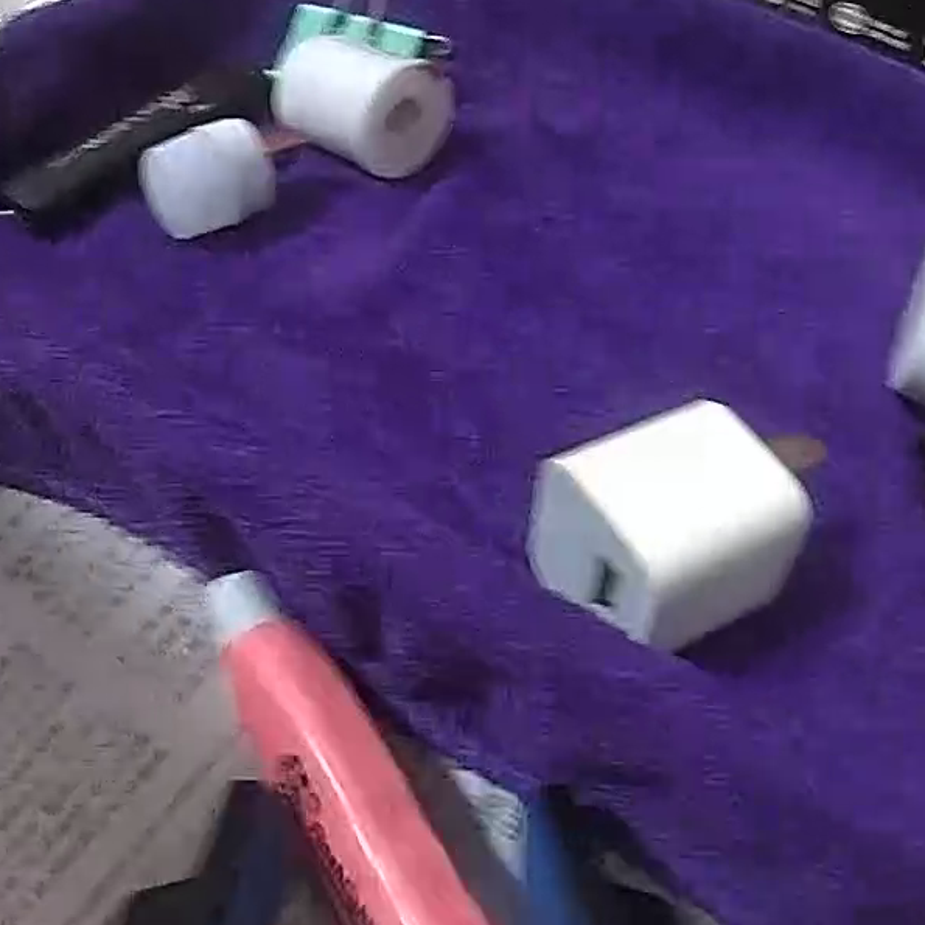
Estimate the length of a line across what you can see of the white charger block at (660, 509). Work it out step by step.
Real size ≈ 3.0 cm
Endpoints: (628, 427), (709, 631)
Apparent size = √((709 − 628)² + (631 − 427)²) = 219 px
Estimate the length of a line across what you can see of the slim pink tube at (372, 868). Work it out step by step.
Real size ≈ 1.5 cm
Endpoints: (329, 892), (437, 835)
Apparent size = √((437 − 329)² + (892 − 835)²) = 122 px
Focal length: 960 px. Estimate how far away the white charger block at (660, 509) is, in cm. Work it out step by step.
Distance from the camera = focal length × real size / apparent size = 960 × 3.0 / 219 = 13.2 cm
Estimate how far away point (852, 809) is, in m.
0.090
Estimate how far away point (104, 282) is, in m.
0.193
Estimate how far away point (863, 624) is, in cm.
14.1
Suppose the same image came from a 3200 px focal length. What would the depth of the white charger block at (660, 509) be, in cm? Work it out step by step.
Distance from the camera = focal length × real size / apparent size = 3200 × 3.0 / 219 = 43.8 cm
